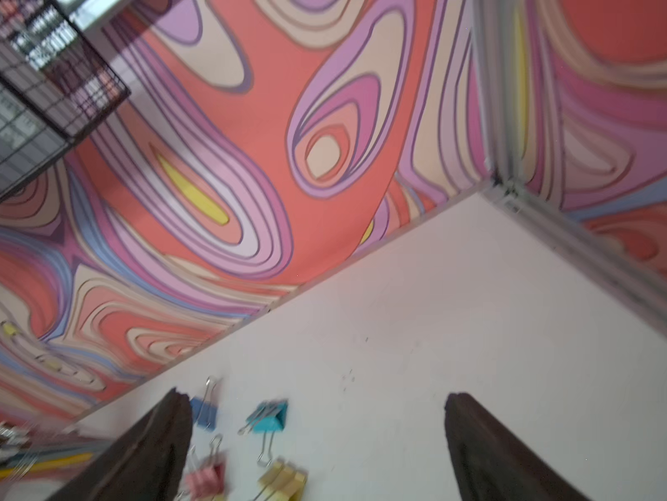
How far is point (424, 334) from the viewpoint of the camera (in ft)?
1.242

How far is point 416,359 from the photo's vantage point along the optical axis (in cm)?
36.2

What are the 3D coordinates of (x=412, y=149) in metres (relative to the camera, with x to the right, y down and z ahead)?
(0.132, -0.160, 0.479)

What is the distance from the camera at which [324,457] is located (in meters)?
0.334

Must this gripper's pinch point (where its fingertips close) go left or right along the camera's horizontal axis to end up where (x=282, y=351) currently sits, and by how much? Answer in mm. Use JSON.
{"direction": "left", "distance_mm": 83}

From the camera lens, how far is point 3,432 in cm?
40.5

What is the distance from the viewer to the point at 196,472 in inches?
15.23

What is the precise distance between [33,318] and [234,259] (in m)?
0.372

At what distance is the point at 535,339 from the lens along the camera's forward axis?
1.059 feet

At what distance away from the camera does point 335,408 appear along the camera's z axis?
14.38 inches

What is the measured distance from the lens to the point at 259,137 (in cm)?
41.3

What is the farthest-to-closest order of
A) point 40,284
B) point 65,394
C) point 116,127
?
point 65,394, point 40,284, point 116,127

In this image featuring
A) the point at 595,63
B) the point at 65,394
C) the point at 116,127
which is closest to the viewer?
the point at 595,63

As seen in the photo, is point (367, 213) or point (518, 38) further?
point (367, 213)

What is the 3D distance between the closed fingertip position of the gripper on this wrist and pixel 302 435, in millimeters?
319

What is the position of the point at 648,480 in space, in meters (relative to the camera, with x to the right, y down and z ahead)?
(0.248, 0.169, 0.230)

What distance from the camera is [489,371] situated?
0.321 meters

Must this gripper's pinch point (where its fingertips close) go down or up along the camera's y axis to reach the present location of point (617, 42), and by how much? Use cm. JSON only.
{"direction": "up", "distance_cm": 21.4}

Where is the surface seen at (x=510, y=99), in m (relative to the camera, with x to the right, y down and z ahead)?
(0.230, -0.183, 0.372)

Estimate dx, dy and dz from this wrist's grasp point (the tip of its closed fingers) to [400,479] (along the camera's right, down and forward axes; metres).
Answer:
(0.072, 0.170, 0.198)

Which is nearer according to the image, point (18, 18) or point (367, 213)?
point (18, 18)

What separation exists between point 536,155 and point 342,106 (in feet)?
0.890

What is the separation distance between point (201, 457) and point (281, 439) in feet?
0.445

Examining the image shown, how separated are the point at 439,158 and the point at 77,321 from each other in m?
0.718

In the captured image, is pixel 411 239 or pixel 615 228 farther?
pixel 411 239

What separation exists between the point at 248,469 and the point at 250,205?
35.4 centimetres

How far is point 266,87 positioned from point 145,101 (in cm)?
15.7
